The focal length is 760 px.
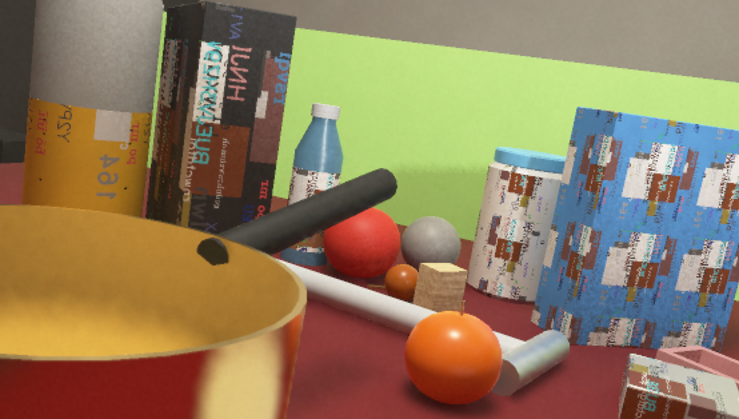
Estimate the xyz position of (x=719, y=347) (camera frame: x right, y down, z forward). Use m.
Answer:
(0.329, 0.131, 0.747)

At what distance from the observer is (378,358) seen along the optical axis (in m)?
0.573

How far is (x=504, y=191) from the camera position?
2.586 ft

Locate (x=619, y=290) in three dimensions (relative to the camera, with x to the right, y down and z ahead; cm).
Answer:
(22.0, 7.2, 69.5)

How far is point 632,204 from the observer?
2.232ft

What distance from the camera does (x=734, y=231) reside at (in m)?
0.722

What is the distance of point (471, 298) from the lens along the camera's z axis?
0.793 metres

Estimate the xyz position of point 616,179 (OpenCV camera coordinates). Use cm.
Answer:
(20.9, -2.5, 66.9)

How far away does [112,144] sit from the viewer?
0.522 m

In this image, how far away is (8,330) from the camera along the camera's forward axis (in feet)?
1.233

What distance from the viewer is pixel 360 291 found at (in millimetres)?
657

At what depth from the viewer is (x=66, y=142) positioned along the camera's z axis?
0.511m
